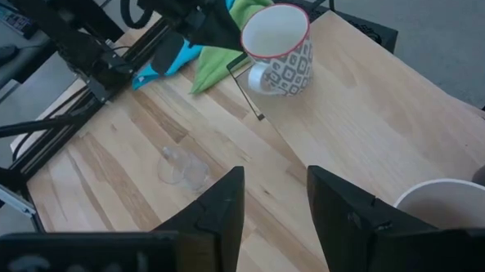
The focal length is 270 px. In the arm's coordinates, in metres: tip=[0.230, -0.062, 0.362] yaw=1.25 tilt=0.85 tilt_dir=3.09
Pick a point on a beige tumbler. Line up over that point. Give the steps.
Beige tumbler: pixel (455, 202)
Where the gripper would land: (324, 237)
Error right in the picture ~ 0.108 m
Error up in the picture ~ 0.007 m
Picture right, in the arm's axes = (cos(yaw), sin(yaw)) = (cos(1.25), sin(1.25)) = (0.315, 0.949)
Picture up, in the arm's axes = (-sin(yaw), cos(yaw)) = (-0.949, 0.315)
Move = error right * picture right + error up * picture up = 0.108 * (0.315, 0.949) + 0.007 * (-0.949, 0.315) = (0.027, 0.105) m
New position = tip + move = (0.230, -0.062) + (0.027, 0.105) = (0.257, 0.043) m
Length of the move = sqrt(0.027**2 + 0.105**2) = 0.108 m
Lined up to begin with (within 0.02 m)? 0.108 >= 0.02, so no
